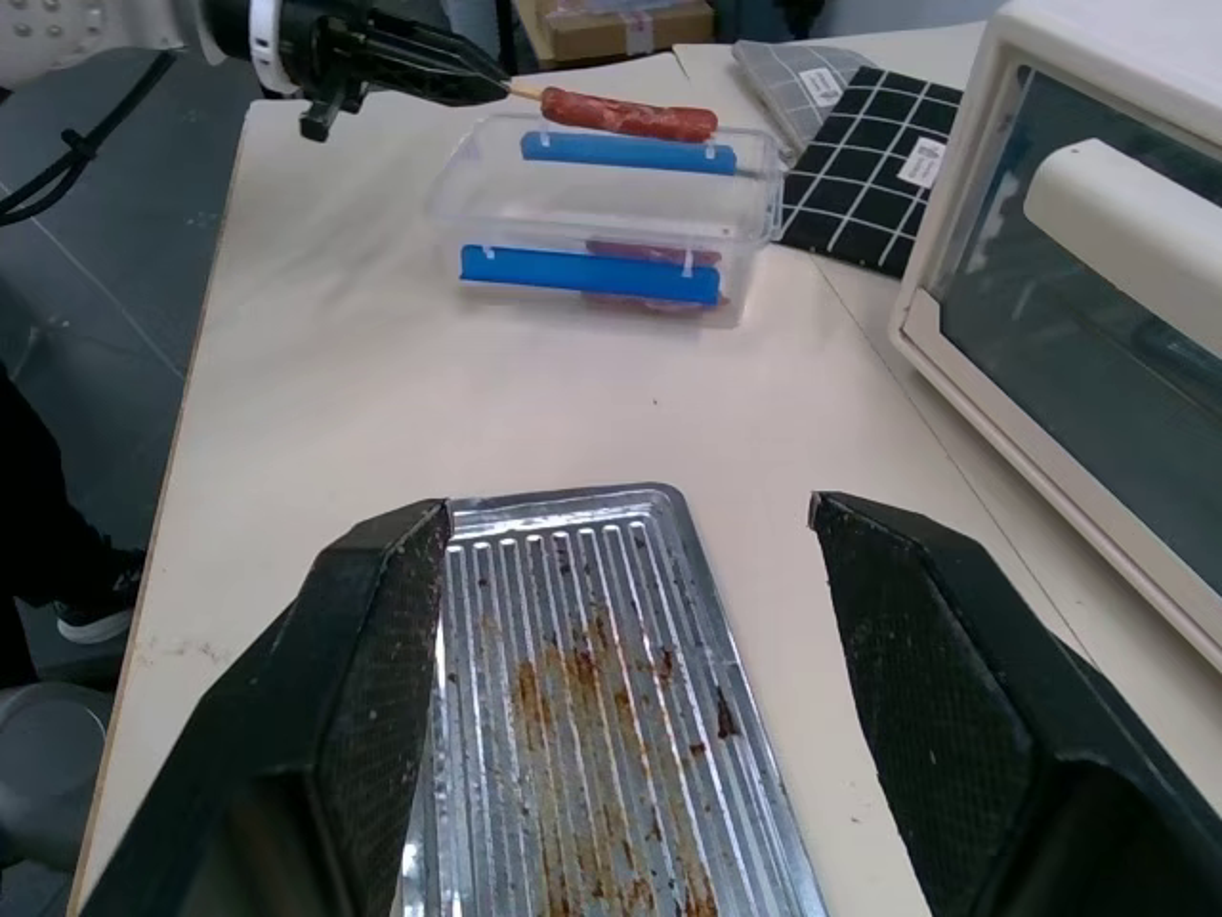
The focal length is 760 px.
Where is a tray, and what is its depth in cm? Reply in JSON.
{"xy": [604, 782], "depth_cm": 28.6}
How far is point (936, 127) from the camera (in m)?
0.599
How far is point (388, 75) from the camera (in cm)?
38.2
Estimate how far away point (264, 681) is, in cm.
6.3
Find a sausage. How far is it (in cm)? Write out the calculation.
Location: (575, 109)
Edges: (542, 104), (716, 129)
Size in pixels = √((716 - 542)² + (129 - 104)²) = 176 px
Physical size ≈ 10.8 cm
Distance = focal length · physical size / size in pixels = 760 · 10.8 / 176 = 46.6 cm
